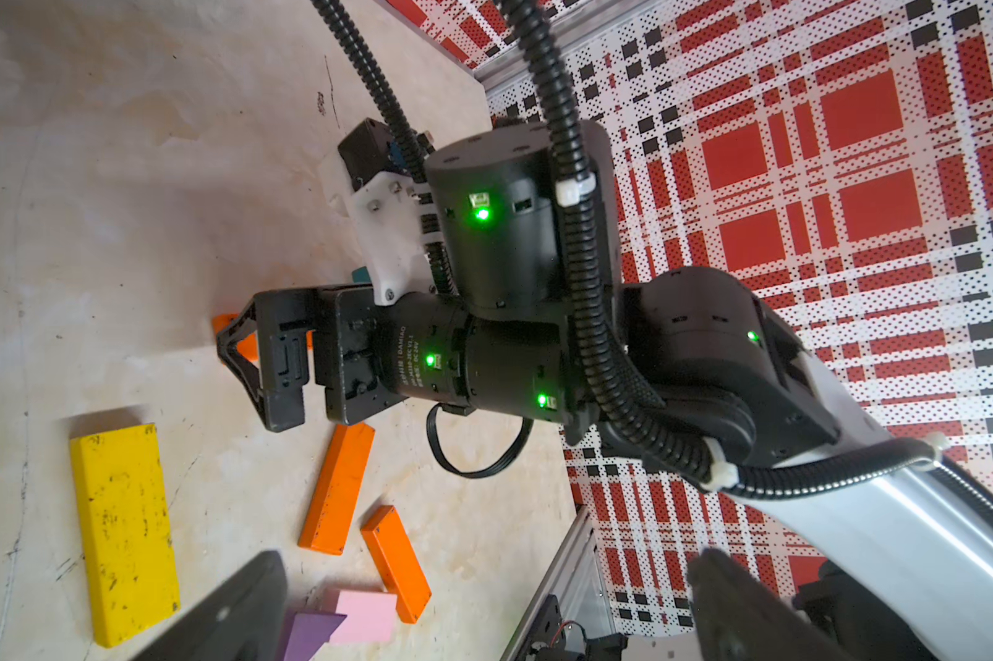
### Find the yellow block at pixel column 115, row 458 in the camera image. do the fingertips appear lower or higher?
lower

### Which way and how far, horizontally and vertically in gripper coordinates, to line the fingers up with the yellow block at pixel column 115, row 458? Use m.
left by 0.17; down by 0.05

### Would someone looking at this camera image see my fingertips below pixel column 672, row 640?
no

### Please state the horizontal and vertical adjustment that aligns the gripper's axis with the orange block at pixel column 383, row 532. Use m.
left by 0.08; down by 0.19

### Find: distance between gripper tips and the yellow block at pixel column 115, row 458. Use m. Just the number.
0.20

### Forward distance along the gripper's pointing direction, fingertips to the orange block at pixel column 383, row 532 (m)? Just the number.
0.17

